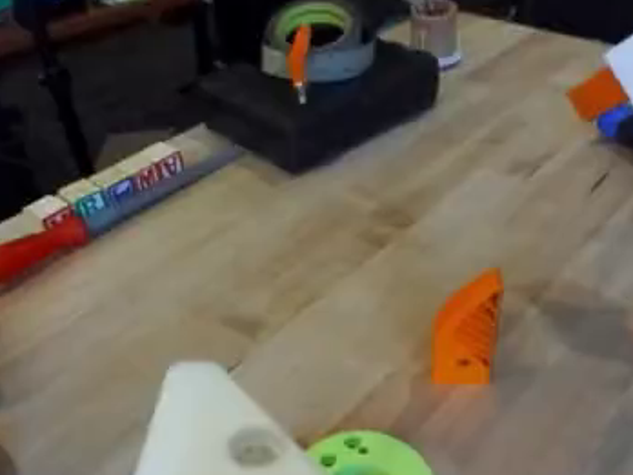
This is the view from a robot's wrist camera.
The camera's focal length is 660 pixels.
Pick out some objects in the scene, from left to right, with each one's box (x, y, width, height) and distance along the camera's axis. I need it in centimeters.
- black foam block: [196, 40, 242, 133]; 67.2 cm
- orange-handled tool: [287, 24, 24, 80]; 66.6 cm
- orange plastic wedge: [433, 268, 71, 116]; 43.0 cm

